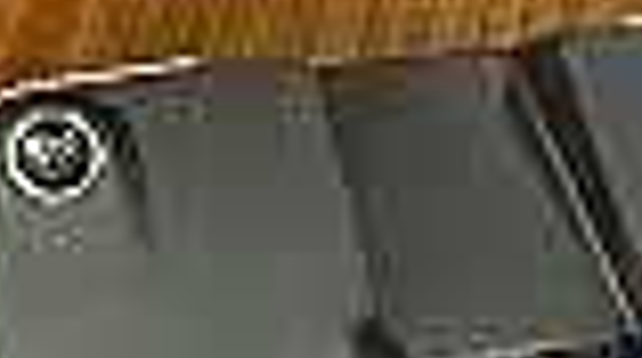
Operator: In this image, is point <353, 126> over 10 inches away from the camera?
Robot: Yes.
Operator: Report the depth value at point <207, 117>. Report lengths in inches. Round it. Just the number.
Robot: 18
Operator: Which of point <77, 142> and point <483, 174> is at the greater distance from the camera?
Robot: point <483, 174>
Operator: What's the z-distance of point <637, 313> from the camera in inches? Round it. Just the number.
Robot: 20
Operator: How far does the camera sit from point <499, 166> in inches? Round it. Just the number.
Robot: 21
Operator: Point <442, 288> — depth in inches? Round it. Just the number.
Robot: 19
